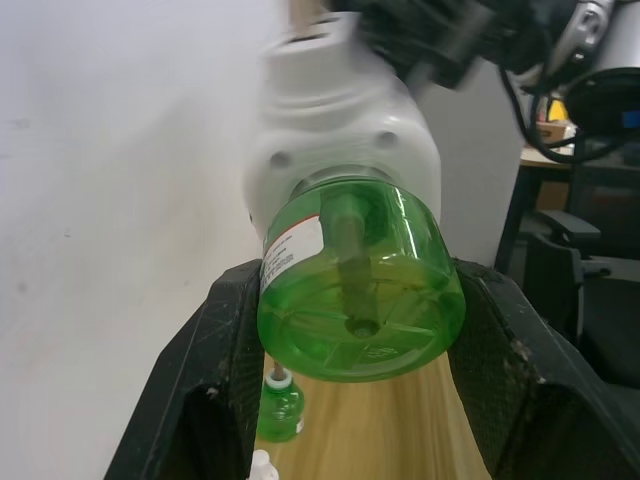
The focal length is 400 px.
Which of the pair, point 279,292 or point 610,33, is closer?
point 279,292

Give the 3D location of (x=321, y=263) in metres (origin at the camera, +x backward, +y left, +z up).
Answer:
(-0.070, -0.001, -0.004)

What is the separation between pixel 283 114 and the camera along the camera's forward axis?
0.104 meters

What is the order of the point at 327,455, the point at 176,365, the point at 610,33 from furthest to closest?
the point at 327,455 → the point at 610,33 → the point at 176,365

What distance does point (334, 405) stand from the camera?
363mm

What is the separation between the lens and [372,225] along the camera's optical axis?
76 millimetres

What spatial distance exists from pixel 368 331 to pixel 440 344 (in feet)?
0.051

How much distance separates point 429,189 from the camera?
0.333 feet

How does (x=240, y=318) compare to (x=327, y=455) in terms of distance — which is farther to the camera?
(x=327, y=455)

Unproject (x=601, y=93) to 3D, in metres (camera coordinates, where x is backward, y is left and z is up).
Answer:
(-0.233, -0.172, 0.089)

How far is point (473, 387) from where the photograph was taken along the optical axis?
0.073 metres

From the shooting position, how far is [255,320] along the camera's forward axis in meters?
0.078

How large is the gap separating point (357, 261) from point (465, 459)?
313 millimetres

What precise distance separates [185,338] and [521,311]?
58 mm

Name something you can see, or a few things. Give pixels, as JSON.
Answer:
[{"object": "capped bottle", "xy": [281, 407]}]

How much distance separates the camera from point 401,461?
1.008ft

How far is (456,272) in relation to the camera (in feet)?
0.258

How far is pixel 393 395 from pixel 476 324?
33.1cm
